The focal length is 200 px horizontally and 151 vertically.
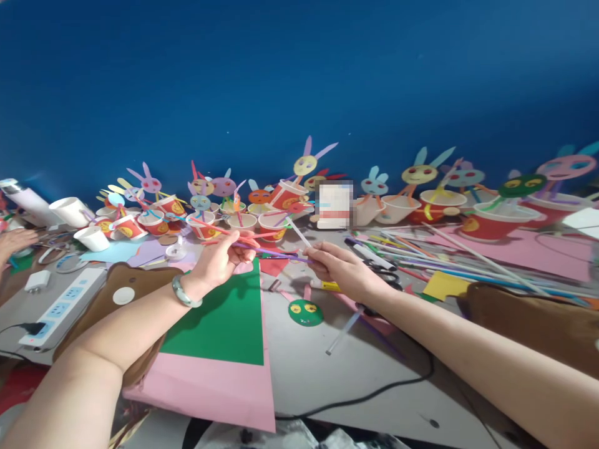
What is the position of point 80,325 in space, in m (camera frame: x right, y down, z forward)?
(-0.356, 0.237, 0.228)

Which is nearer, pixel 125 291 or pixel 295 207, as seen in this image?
pixel 125 291

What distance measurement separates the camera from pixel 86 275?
0.994 ft

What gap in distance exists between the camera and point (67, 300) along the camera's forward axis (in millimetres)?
252

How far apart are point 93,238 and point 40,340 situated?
0.960 feet

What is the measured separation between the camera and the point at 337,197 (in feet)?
1.801

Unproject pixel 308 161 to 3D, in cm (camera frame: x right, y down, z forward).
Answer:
(1.7, -17.7, 46.7)

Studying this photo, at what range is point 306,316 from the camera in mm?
370

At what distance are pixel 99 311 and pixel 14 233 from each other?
1.470 feet

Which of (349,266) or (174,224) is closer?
(349,266)

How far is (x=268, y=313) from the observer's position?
1.158 ft

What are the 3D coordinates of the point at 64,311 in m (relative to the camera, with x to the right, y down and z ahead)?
(-0.419, 0.224, 0.238)

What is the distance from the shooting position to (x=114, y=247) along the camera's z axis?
41.0 cm

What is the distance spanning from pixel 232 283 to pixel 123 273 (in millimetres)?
221

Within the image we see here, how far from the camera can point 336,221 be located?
55.6cm

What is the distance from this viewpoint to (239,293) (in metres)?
0.372

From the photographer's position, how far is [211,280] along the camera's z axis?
0.909 feet

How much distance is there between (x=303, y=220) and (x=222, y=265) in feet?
1.135

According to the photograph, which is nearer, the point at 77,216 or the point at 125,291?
the point at 125,291

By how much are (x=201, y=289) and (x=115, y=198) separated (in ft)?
1.350

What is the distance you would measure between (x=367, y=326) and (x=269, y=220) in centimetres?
29.7
